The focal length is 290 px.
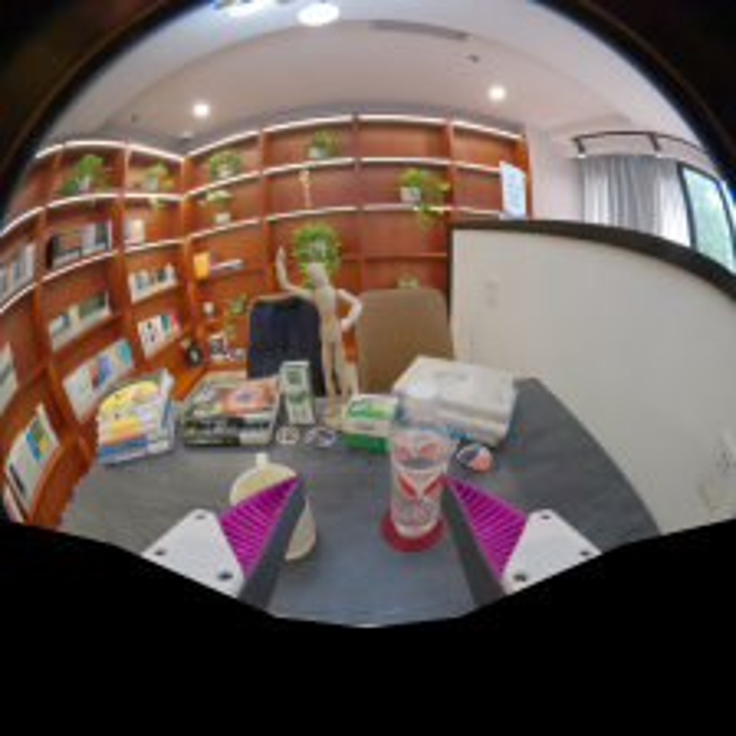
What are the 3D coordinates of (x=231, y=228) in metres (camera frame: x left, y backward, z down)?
(1.177, -2.054, -1.189)

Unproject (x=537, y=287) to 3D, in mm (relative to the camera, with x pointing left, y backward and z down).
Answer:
(-459, -666, -217)

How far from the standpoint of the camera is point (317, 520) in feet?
1.24

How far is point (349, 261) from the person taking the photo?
2.34m

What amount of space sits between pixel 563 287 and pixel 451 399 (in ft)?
1.31

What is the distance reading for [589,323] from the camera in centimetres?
47.4

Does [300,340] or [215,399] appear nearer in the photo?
[215,399]

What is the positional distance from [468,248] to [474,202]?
150.5cm

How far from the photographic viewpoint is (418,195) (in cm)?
194.5

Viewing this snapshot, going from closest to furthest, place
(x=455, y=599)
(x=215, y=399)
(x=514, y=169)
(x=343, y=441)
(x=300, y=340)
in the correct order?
1. (x=455, y=599)
2. (x=343, y=441)
3. (x=215, y=399)
4. (x=514, y=169)
5. (x=300, y=340)

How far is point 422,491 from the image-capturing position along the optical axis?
0.947 feet

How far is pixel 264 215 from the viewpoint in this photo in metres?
1.97

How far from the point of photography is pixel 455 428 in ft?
1.71

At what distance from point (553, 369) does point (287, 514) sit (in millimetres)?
729

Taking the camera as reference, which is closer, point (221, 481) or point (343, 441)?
point (221, 481)

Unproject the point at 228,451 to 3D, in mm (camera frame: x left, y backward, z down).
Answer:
(283, -513, 171)

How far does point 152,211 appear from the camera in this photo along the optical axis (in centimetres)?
160.6

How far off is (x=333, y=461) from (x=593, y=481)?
489mm

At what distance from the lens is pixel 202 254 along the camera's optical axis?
206.3 cm

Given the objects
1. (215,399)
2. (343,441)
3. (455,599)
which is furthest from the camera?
(215,399)

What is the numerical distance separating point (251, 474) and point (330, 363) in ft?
0.88

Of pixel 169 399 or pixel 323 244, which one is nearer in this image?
pixel 169 399

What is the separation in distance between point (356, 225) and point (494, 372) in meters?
2.04
